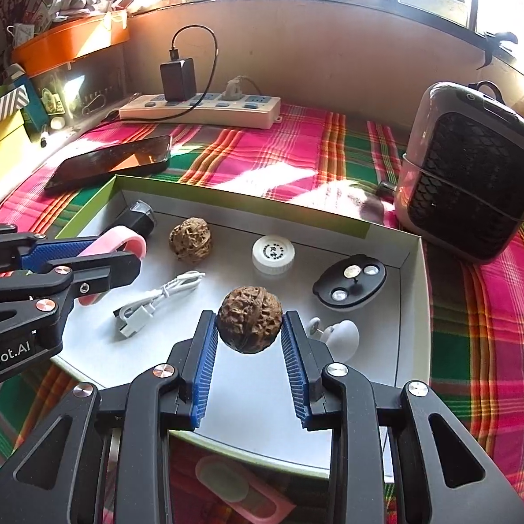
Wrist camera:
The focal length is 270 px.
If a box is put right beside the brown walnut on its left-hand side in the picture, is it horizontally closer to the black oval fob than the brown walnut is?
no
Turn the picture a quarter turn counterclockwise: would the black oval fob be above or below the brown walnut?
above
